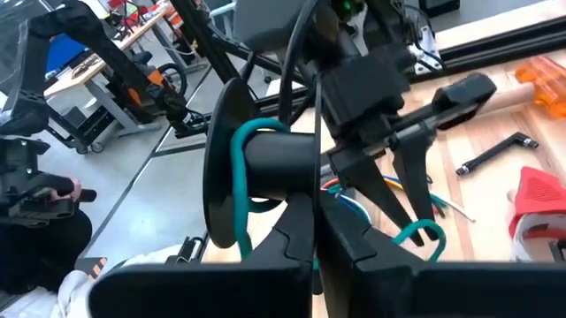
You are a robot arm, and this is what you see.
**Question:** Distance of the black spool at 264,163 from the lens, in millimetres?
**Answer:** That's 116 millimetres.

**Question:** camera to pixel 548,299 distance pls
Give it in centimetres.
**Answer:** Close to 4 centimetres.

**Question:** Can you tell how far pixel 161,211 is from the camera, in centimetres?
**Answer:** Close to 200 centimetres.

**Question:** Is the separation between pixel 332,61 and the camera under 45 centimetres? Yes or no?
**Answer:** yes

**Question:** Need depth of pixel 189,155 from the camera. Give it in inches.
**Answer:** I'd estimate 94 inches.

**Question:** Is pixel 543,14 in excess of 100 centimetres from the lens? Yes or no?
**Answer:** no

